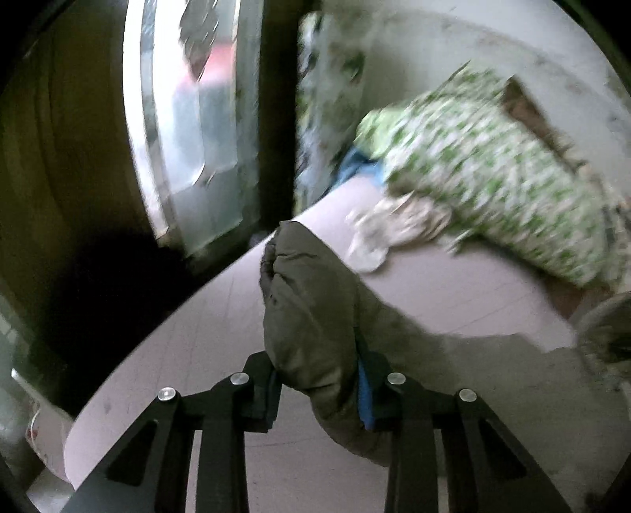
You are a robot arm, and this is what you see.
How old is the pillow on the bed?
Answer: The photo doesn't show how old the pillow is.
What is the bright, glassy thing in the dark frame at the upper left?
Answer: It looks like a window.
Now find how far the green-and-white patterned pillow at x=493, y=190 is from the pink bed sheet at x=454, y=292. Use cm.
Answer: Approximately 18.4 centimeters.
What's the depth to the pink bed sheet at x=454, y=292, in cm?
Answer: Approximately 31.3 centimeters.
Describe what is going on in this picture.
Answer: A black two-fingered gripper is at a dark olive-grey cloth above a pale pink bed, with a patterned pillow, other fabrics and a window in the background.
